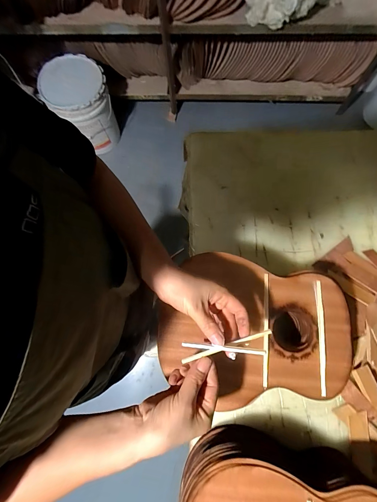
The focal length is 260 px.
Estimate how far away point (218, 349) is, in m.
0.33
